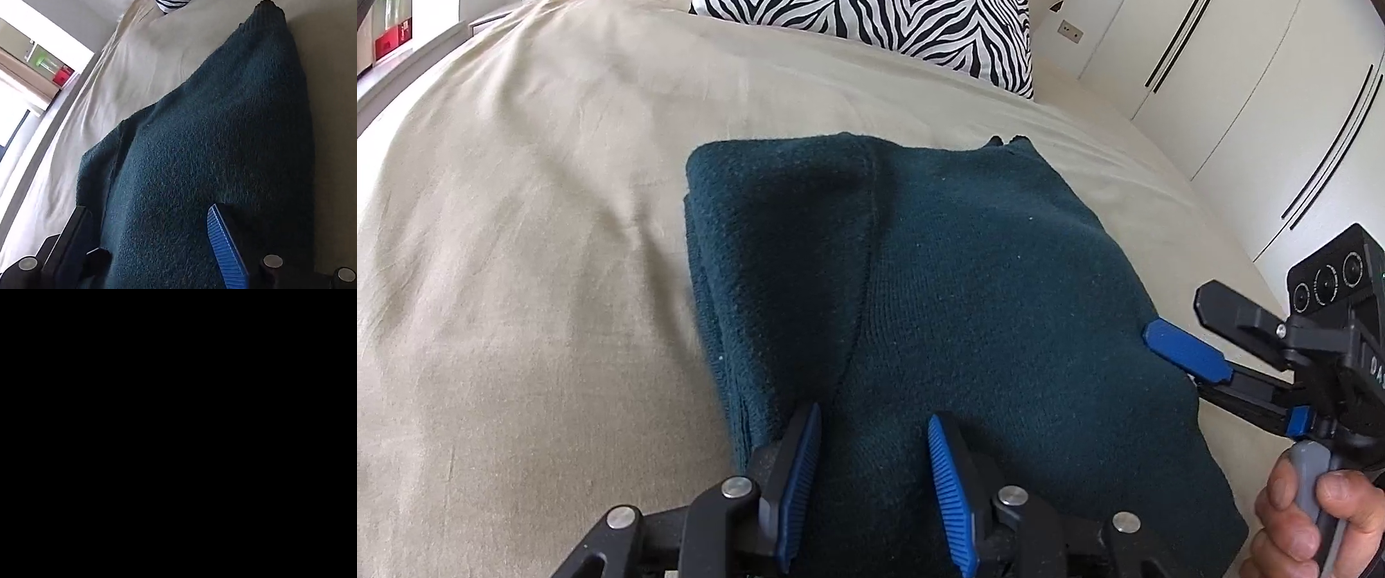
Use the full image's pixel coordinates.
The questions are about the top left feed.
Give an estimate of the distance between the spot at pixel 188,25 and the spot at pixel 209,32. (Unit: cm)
11.8 cm
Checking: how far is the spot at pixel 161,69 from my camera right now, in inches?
18.3 in
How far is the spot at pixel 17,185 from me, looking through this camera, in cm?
137.0 cm
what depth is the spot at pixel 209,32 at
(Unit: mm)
419 mm
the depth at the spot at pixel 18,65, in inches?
88.0 in
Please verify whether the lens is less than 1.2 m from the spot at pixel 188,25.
Yes
